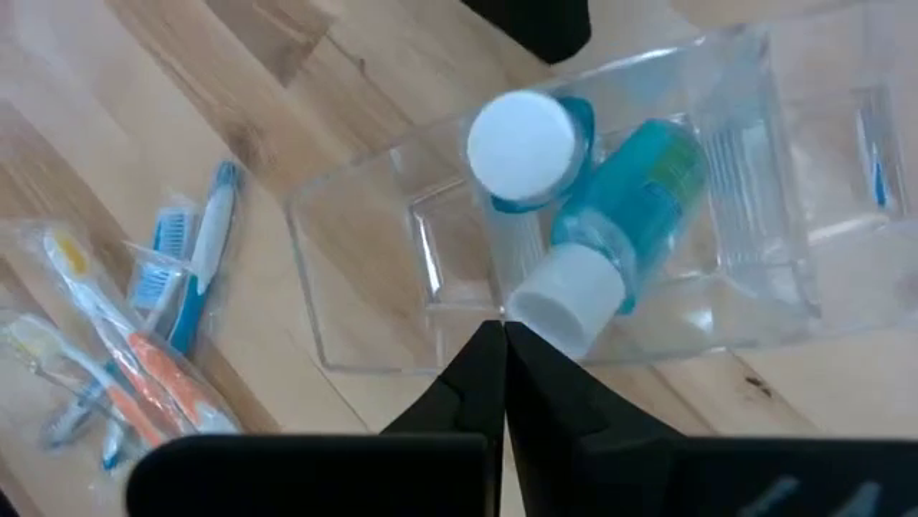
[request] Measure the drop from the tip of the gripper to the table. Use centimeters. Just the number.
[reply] 8.9
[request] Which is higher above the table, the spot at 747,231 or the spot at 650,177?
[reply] spot at 650,177
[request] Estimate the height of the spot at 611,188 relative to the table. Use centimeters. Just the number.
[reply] 5.9
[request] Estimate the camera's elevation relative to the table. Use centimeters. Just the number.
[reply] 19.3
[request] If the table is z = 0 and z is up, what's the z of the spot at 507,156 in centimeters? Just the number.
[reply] 9.7
